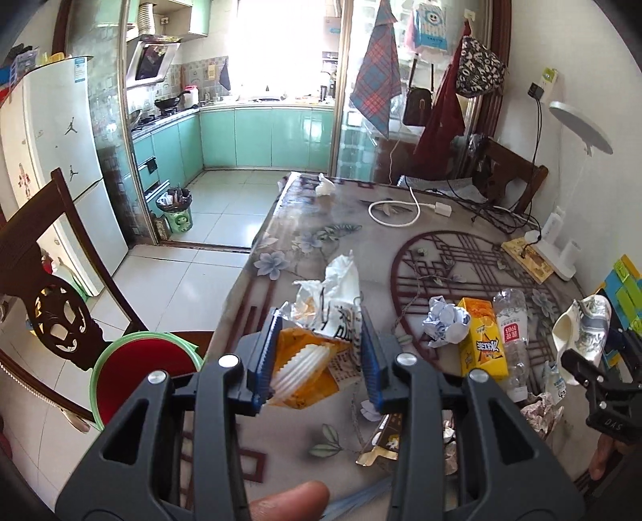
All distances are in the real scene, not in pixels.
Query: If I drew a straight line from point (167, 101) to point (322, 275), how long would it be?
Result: about 2675 mm
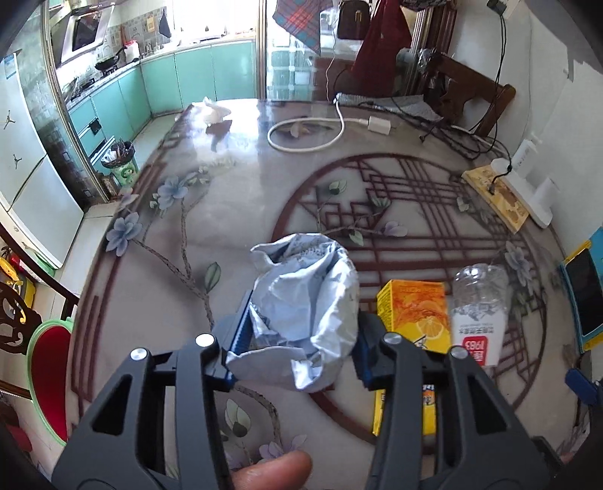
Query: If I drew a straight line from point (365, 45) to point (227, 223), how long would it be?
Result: about 865 mm
